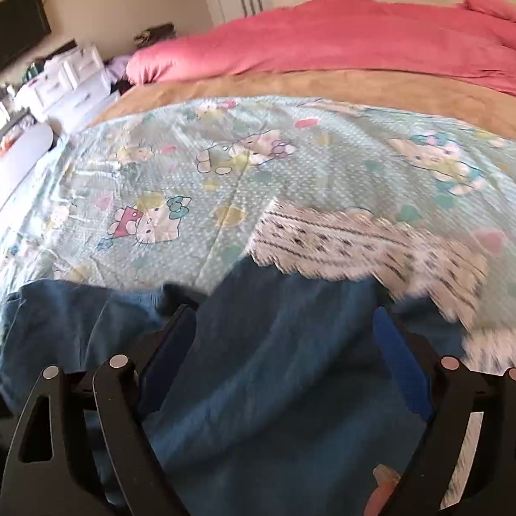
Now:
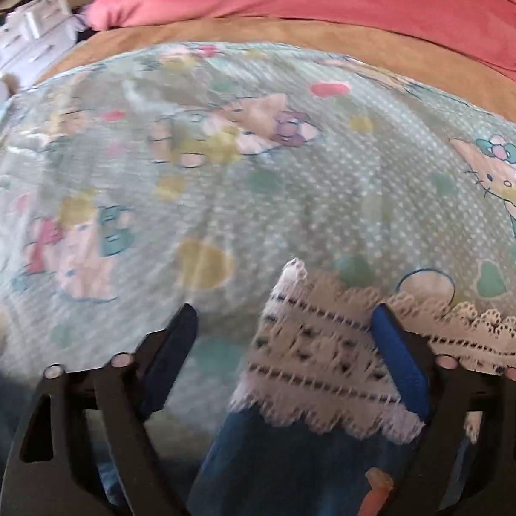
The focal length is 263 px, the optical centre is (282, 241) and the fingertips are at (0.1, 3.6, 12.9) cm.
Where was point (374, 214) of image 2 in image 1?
[323, 184]
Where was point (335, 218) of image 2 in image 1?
[300, 189]
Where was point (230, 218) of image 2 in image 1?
[244, 195]
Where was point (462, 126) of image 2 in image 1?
[400, 129]
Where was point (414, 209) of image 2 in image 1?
[348, 179]
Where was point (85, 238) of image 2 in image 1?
[158, 214]
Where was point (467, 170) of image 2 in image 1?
[395, 155]
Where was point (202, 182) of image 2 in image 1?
[229, 180]
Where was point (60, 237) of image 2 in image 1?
[139, 216]
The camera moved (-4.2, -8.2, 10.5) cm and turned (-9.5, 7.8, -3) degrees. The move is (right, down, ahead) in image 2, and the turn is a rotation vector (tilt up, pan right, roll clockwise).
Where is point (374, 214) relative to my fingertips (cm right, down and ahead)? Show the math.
Match in image 1: (323, 184)
Lens distortion: small
Corrected for the turn = (323, 184) rotated by (9.5, -7.8, 3) degrees = (292, 139)
Disparity in x = 292 - 374 = -82 px
Pixels from centre = 292 - 282 = 10 px
Depth = (focal length × move right - pixels from centre × move ahead) / disparity = (263 × (-4.2) - 10 × 10.5) / (-82) = (-1104.6 - 105) / (-82) = -1209.6 / (-82) = 14.8 cm
Right of the camera ≈ 5.5 cm
Down from the camera ≈ -1.6 cm
Offset = (right, down, depth) - fingertips = (5.5, -1.6, 14.8) - (0.1, 3.6, 12.9) = (5.4, -5.2, 1.9) cm
If I closed now, would that point be between the fingertips? no
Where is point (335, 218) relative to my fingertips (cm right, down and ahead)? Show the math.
Match in image 1: (300, 189)
Lens distortion: small
Corrected for the turn = (300, 189) rotated by (9.5, -7.8, 3) degrees = (268, 142)
Disparity in y = 142 - 218 = -76 px
Pixels from centre = 142 - 241 = -99 px
Depth = (focal length × move down - pixels from centre × move ahead) / disparity = (263 × (-8.2) - (-99) × 10.5) / (-76) = (-2156.6 - (-1039.5)) / (-76) = -1117.1 / (-76) = 14.7 cm
Right of the camera = (x - centre x) × depth / focal length = (335 - 282) × 14.7 / 263 = 3.0 cm
Down from the camera = (y - centre y) × depth / focal length = (218 - 241) × 14.7 / 263 = -1.3 cm
Offset = (right, down, depth) - fingertips = (3.0, -1.3, 14.7) - (0.1, 3.6, 12.9) = (2.9, -4.9, 1.8) cm
If I closed now, would that point be between the fingertips? no
